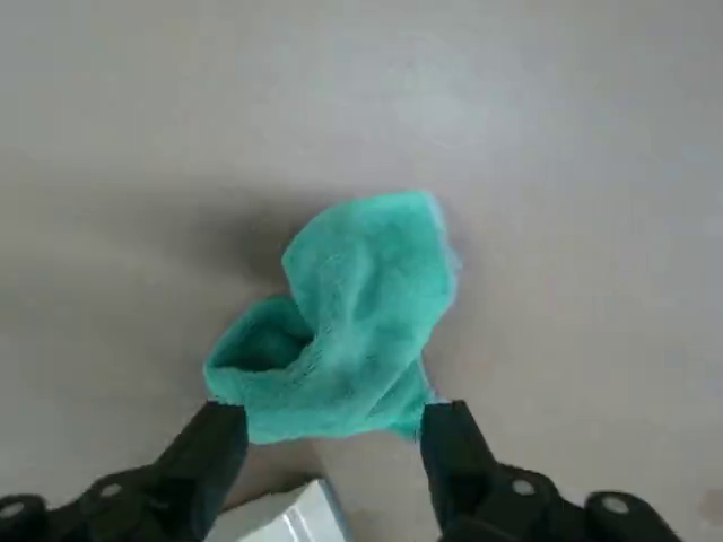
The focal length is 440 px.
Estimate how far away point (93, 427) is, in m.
0.245
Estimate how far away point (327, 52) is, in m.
0.201
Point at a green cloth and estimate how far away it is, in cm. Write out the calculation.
Pixel: (320, 361)
Endpoints: (326, 210), (334, 436)
Apparent size = √((334 − 326)² + (436 − 210)²) = 226 px
Actual size ≈ 10.2 cm
Depth = focal length × actual size / apparent size = 440 × 10.2 / 226 = 19.9 cm
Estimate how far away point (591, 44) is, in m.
0.204
